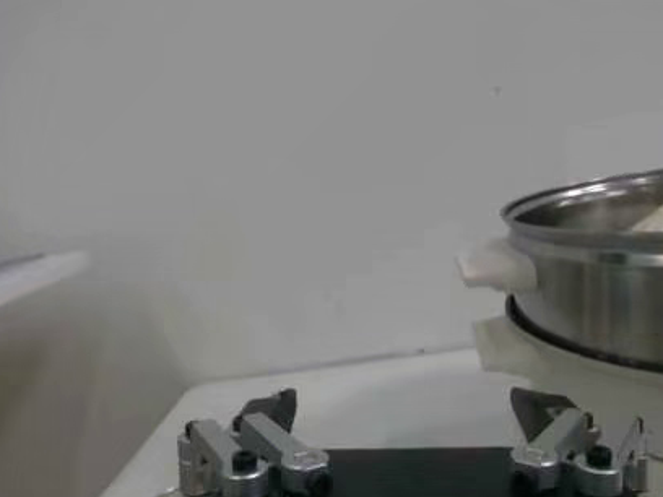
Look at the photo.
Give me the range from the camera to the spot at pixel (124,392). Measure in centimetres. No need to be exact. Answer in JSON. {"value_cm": 77}
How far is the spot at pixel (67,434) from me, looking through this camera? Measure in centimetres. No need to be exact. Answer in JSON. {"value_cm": 79}
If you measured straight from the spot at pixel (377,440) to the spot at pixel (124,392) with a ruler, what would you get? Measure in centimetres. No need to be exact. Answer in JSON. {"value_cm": 42}
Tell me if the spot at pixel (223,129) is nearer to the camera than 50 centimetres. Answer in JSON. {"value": false}
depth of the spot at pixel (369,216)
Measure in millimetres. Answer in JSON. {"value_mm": 686}
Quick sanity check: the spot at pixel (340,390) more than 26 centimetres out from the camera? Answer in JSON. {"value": true}
